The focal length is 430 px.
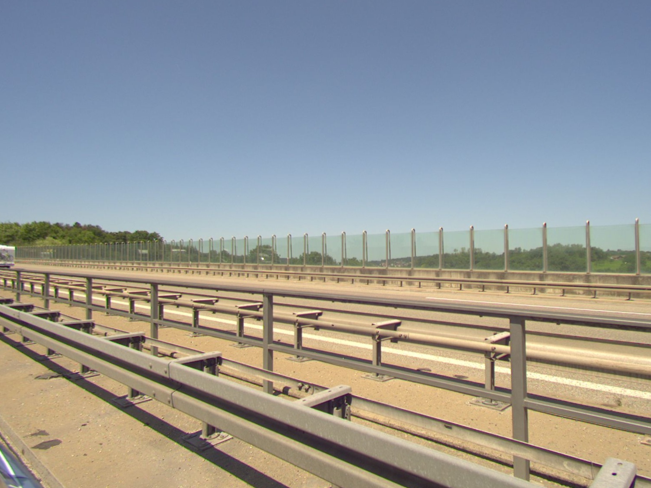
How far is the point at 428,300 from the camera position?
18.9 metres

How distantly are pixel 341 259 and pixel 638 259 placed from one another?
58.5 feet

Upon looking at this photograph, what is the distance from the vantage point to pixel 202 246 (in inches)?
1788

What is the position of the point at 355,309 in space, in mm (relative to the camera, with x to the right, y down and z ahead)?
(994, 2115, 14479)

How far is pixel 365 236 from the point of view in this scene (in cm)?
3007

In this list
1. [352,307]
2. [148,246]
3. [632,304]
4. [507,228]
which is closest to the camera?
[352,307]

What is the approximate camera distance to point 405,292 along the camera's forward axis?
25.2 metres

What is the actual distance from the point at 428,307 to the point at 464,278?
1002 centimetres

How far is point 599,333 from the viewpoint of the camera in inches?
364

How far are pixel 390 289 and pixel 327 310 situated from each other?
13.4 m

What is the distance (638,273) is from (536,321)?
11292 mm

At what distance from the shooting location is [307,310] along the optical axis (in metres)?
13.8

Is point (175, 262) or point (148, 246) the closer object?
point (175, 262)

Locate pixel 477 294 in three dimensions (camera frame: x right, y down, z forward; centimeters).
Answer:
(789, 257, 2215)

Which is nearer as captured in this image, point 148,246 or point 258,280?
point 258,280

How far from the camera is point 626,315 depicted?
524 inches

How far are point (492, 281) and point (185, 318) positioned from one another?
17.7m

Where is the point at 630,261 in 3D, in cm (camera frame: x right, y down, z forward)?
(1382, 76, 1897)

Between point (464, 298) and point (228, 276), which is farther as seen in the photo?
point (228, 276)

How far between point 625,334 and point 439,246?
671 inches

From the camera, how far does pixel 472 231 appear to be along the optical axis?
24.4 metres

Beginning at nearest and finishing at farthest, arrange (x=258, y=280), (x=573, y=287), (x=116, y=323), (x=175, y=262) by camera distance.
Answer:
1. (x=116, y=323)
2. (x=573, y=287)
3. (x=258, y=280)
4. (x=175, y=262)

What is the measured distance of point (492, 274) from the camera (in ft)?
76.3
